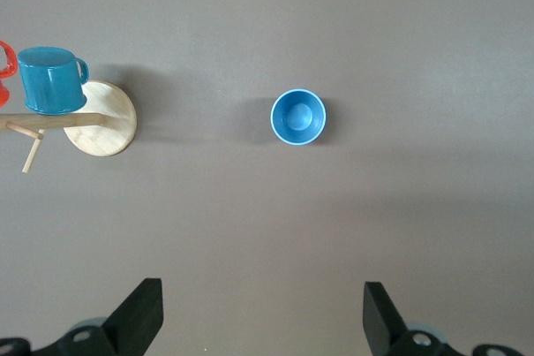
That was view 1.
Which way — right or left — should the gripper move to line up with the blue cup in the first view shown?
left

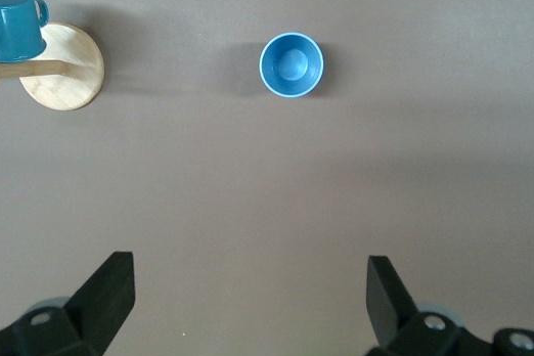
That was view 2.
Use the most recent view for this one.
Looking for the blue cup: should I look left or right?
left

